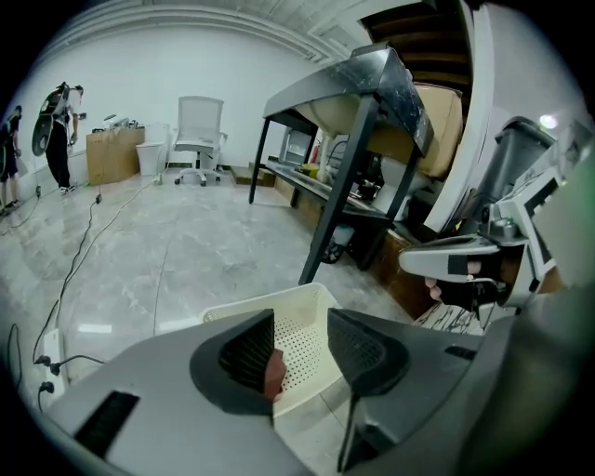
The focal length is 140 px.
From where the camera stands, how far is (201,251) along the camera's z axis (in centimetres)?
59.3

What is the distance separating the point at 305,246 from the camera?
34.20 inches

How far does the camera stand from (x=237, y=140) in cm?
208.7

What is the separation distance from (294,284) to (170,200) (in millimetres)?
1199

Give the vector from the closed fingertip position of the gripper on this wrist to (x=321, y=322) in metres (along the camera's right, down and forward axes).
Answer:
(0.065, 0.230, 0.334)

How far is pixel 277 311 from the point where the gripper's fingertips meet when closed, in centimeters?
31.1

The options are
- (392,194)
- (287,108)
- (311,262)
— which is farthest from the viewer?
(392,194)

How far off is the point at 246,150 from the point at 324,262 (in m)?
2.570

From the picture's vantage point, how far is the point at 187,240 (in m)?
0.619

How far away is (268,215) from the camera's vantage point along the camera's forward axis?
3.643ft

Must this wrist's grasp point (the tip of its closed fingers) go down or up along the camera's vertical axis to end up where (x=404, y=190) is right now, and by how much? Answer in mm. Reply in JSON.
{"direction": "up", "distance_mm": 303}

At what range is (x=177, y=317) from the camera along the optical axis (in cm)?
33.2

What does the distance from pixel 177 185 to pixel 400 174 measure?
79.24 inches

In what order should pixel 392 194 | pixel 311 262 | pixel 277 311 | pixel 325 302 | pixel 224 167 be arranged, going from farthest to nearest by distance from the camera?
pixel 224 167, pixel 392 194, pixel 311 262, pixel 325 302, pixel 277 311

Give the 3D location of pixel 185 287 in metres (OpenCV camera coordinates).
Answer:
(-0.423, 0.177, 0.424)

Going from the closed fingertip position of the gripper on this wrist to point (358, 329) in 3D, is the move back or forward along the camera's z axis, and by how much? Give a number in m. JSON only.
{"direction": "back", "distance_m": 0.045}

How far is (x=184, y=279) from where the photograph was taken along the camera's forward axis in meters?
0.449

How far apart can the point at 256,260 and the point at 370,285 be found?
2.091ft

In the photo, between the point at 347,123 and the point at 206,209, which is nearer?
the point at 347,123

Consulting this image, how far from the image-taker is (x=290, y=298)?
38.8cm

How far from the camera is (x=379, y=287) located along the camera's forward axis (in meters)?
0.744

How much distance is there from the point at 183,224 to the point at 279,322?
2.600ft

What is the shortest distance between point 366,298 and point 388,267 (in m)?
0.228

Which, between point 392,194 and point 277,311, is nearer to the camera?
point 277,311

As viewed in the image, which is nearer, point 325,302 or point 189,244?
point 325,302

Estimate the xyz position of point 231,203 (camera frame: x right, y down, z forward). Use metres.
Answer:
(-0.594, -0.317, 1.126)

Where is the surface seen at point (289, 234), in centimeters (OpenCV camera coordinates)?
(-7.0, -3.5, 93.8)
